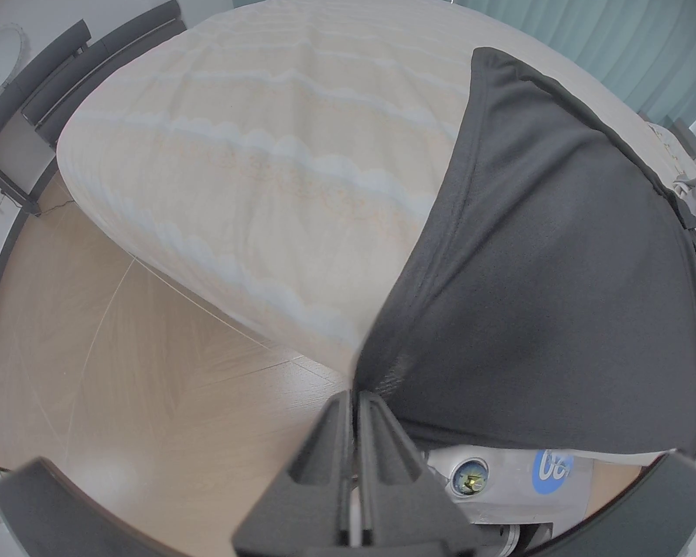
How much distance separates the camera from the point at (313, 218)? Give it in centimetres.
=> Around 10.6 centimetres.
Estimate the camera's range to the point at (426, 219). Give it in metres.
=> 0.107 metres.
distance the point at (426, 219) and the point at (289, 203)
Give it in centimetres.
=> Just about 6.9 centimetres.
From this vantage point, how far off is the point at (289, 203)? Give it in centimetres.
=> 10.9 centimetres from the camera.
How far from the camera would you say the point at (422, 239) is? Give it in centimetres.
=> Depth: 10.4 centimetres.
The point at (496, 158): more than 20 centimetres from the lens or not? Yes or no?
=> no
